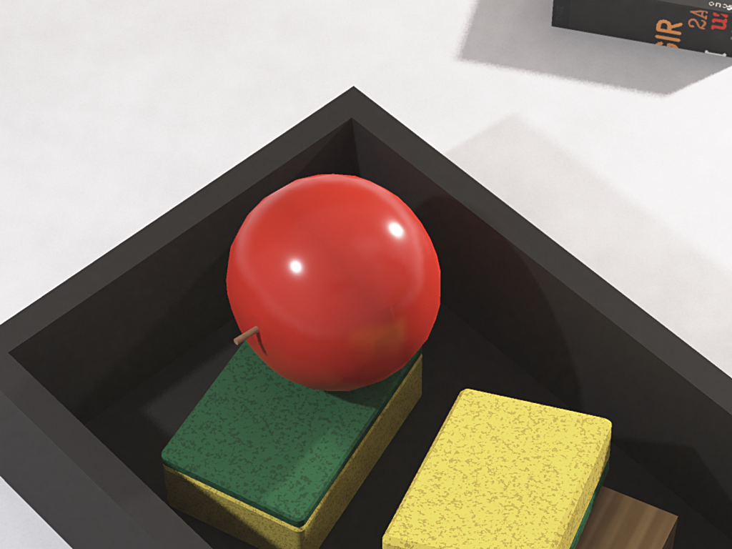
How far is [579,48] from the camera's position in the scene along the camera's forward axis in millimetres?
1042

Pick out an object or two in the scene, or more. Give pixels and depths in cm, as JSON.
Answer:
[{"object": "sponge", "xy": [282, 451], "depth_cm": 85.5}]

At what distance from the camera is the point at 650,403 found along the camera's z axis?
0.858m

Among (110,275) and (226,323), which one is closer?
(110,275)

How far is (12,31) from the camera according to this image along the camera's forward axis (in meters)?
1.054

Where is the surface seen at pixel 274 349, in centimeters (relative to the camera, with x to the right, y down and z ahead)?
(-3.4, 2.8, 83.3)

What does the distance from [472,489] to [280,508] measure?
8.3cm

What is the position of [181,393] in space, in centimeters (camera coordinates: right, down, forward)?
(-7.5, 4.9, 91.6)

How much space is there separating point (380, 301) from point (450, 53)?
253 mm

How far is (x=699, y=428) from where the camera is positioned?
84.0cm

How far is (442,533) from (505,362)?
16.1cm

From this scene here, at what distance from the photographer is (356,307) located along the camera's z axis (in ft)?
2.671

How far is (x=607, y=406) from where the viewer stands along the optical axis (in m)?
0.885

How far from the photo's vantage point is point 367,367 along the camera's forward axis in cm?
82.9

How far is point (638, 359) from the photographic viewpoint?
0.846 m

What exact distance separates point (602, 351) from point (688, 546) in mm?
82

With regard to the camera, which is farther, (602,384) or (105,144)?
(105,144)

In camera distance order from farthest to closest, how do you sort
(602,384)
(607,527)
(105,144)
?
(105,144) > (602,384) > (607,527)
